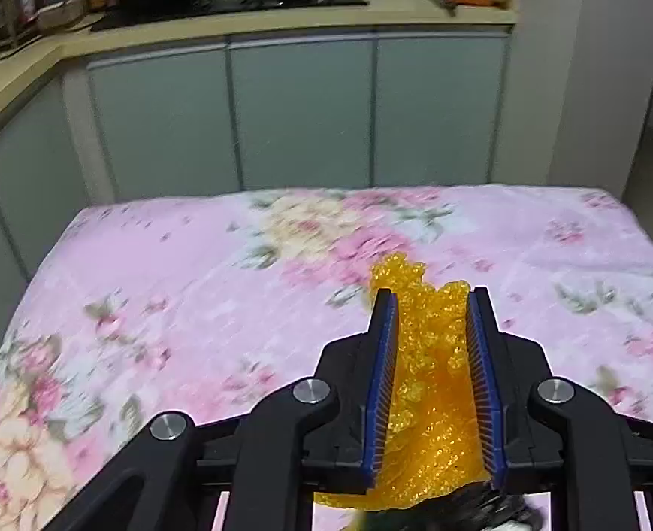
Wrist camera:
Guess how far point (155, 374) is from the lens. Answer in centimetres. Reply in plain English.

Looking through the camera, point (155, 374) is about 34.0 centimetres away.

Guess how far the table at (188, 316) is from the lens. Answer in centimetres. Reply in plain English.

Looking through the camera, the table at (188, 316) is about 38.5 centimetres away.

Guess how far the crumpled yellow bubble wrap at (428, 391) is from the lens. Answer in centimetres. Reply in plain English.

Looking through the camera, the crumpled yellow bubble wrap at (428, 391) is about 12.0 centimetres away.

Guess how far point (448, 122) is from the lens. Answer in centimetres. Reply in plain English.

Looking through the camera, point (448, 122) is about 123.0 centimetres away.

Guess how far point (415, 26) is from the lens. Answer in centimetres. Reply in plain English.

Looking through the camera, point (415, 26) is about 103.4 centimetres away.

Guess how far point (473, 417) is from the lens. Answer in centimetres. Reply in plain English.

Looking through the camera, point (473, 417) is about 11.7 centimetres away.

